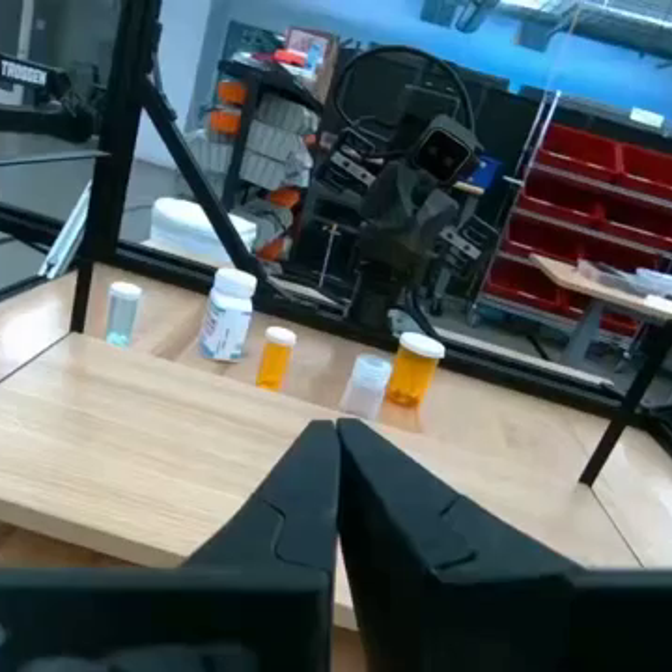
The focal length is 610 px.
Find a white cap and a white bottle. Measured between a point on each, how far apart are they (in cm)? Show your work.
White cap: at (426, 346), depth ~ 59.6 cm
White bottle: at (230, 307), depth ~ 57.4 cm
Gap across the image ~ 19.5 cm
Depth gap = 59.6 - 57.4 = 2.2 cm
Total distance = sqrt(gap across the image**2 + depth gap**2) = sqrt(19.5**2 + 2.2**2) = 19.6 cm
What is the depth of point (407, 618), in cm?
6.5
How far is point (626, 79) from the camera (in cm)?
435.2
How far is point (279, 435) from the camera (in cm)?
39.2
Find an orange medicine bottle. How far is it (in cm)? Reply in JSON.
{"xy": [280, 336], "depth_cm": 52.5}
